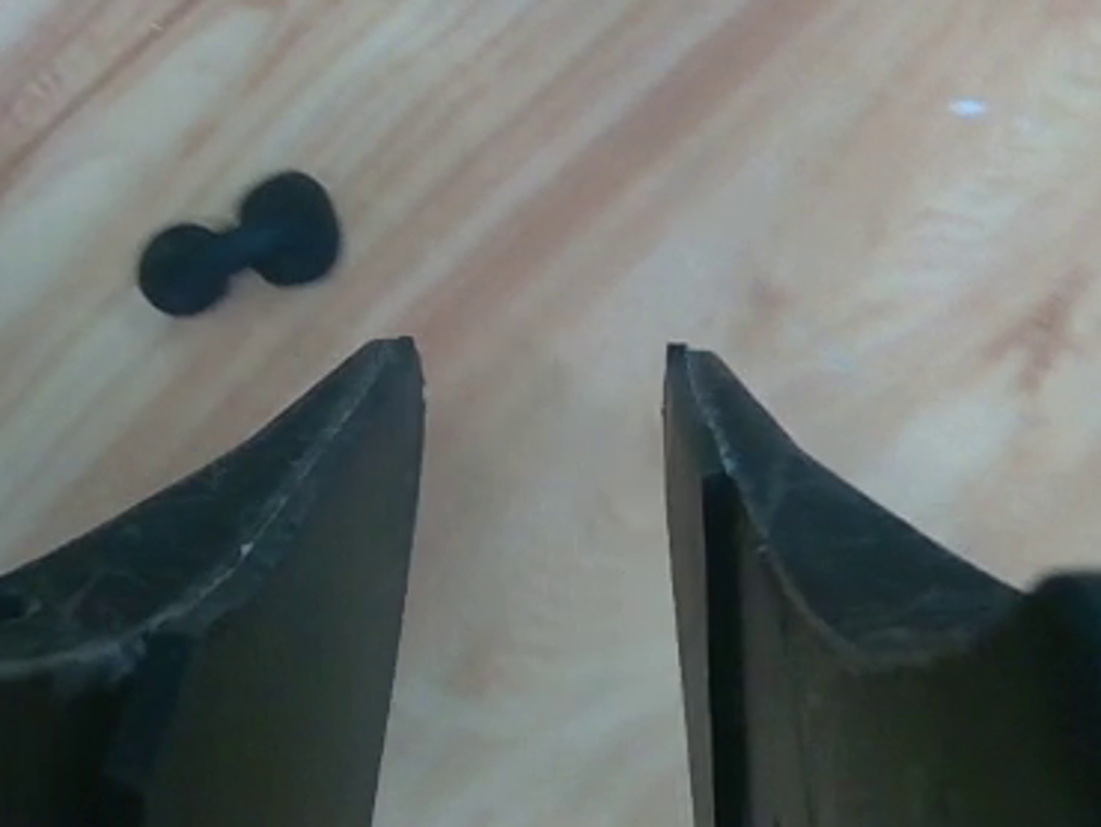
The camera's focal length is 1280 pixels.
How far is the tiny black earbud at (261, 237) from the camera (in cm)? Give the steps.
True size ≈ 2.7 cm
Edge pixels: (138, 271), (336, 217)
Apparent size = sqrt((336 - 138)^2 + (271 - 217)^2) = 205 px
Distance from the camera = focal length * true size / apparent size = 1280 * 2.7 / 205 = 16.9 cm
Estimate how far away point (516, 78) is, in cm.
18.1
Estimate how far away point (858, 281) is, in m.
0.205
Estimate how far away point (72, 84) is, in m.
0.165
